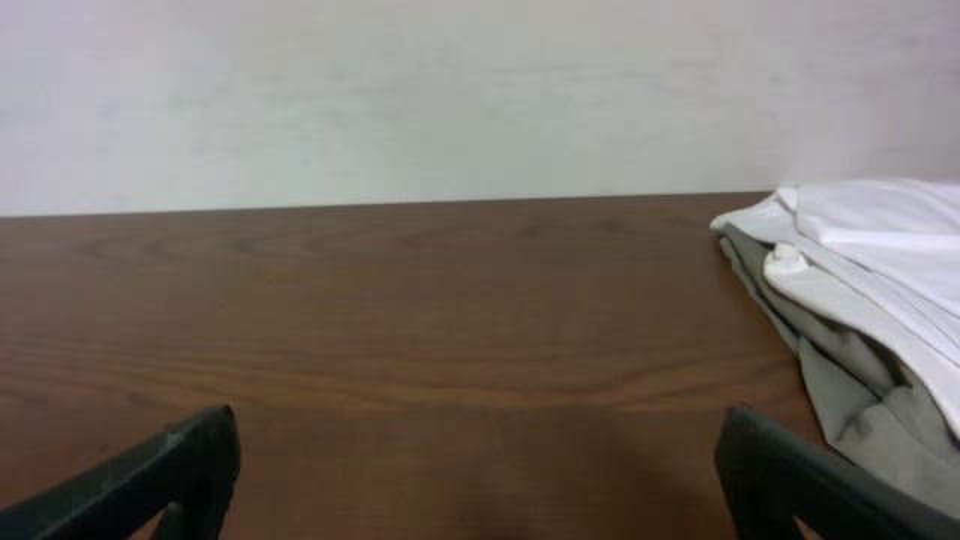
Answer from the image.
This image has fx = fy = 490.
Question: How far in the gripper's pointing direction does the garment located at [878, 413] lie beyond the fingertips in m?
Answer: Approx. 0.134 m

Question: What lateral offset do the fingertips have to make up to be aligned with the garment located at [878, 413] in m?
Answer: Right 0.216 m

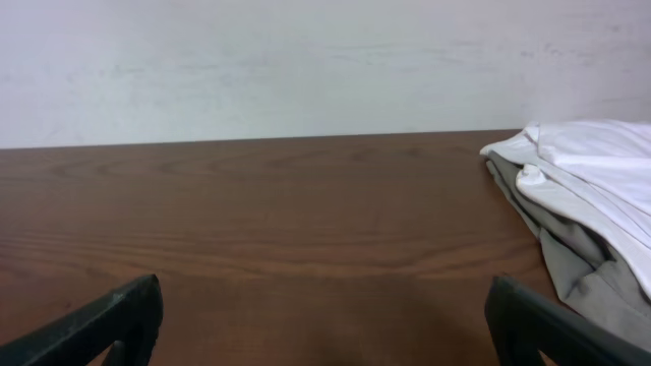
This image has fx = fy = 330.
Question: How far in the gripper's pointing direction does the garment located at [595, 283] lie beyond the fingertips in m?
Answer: Approx. 0.131 m

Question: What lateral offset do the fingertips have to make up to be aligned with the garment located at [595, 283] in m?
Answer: Right 0.215 m

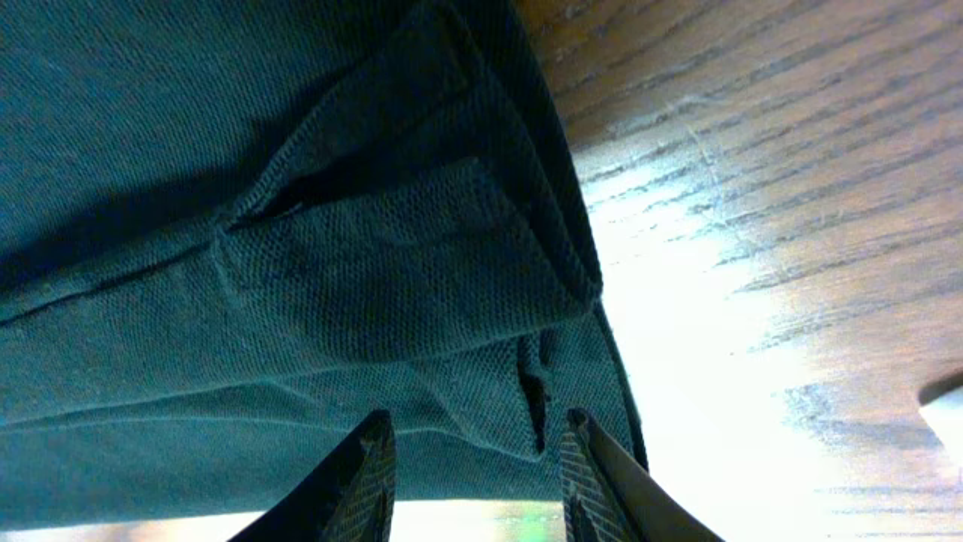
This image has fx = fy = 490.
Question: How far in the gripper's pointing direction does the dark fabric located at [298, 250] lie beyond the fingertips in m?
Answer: Approx. 0.014 m

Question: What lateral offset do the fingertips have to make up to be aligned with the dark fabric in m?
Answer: Left 0.034 m

